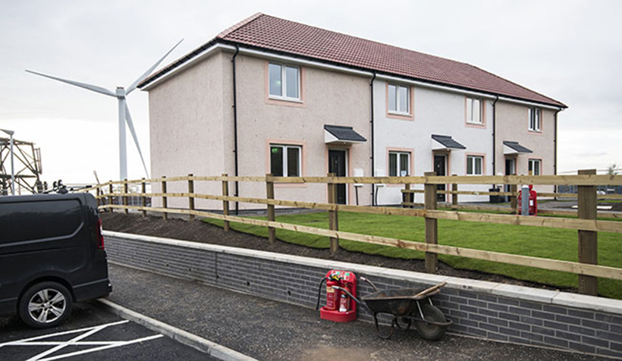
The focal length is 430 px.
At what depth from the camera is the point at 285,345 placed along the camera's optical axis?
5.26 meters

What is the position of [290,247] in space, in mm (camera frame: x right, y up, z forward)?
(-404, -1300, 8273)

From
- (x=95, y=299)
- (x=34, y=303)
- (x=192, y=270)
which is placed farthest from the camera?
(x=192, y=270)

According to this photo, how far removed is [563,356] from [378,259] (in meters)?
2.92

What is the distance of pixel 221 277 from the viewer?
8.56m

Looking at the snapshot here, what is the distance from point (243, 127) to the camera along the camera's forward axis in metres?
14.2

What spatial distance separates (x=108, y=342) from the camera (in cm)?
579

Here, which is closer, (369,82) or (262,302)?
(262,302)

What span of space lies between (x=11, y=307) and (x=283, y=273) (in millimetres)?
4117

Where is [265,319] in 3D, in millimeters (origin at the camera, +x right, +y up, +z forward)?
(-681, -2064, 6336)

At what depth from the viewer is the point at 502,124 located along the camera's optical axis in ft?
76.1

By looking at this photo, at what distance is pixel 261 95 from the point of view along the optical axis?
576 inches

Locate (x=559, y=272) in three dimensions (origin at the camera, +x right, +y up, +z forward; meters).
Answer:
(3.10, -1.15, 5.33)

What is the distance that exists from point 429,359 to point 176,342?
3.27 m

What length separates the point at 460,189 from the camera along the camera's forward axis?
20922mm

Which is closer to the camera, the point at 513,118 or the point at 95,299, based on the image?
the point at 95,299

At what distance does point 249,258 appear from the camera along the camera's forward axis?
26.1 feet

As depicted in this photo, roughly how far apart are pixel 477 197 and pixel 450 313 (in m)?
18.2

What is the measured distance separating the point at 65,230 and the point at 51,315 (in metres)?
1.34

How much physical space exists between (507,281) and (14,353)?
634 cm

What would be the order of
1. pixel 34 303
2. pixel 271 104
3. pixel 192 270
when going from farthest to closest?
pixel 271 104
pixel 192 270
pixel 34 303

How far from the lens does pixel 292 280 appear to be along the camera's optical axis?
716 centimetres

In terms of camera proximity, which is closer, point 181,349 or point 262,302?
point 181,349
